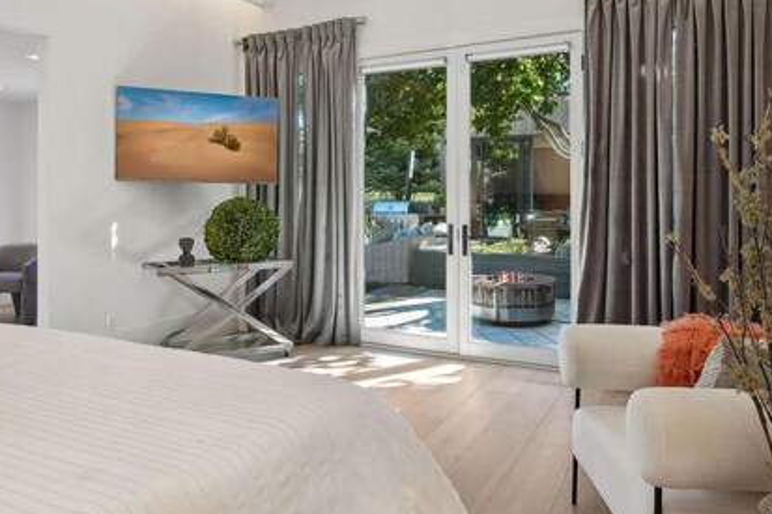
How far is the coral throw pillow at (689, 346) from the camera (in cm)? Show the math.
Edges: (690, 314), (690, 387)
Real size ~ 25.5 cm
Apparent size = 387 - 314 = 73 px
Focal length ~ 600 px
Distance = focal length * real size / apparent size = 600 * 25.5 / 73 = 209.6 cm
